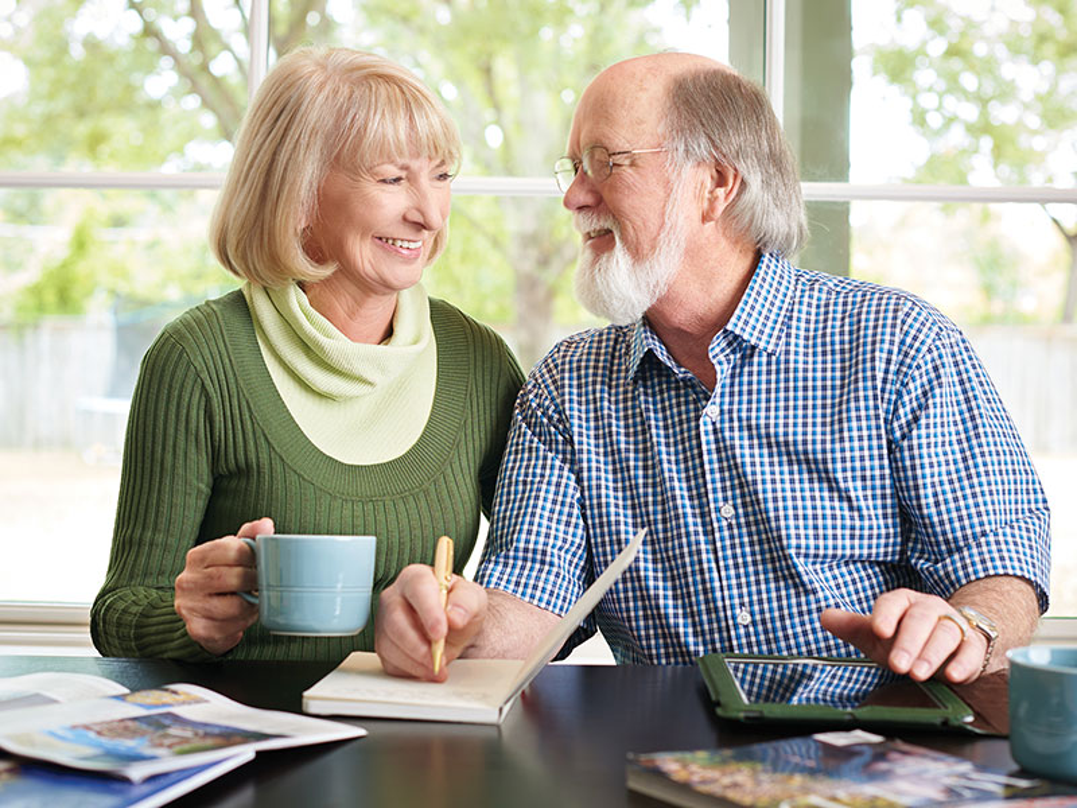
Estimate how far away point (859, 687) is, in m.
1.129
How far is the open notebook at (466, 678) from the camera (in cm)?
109.2
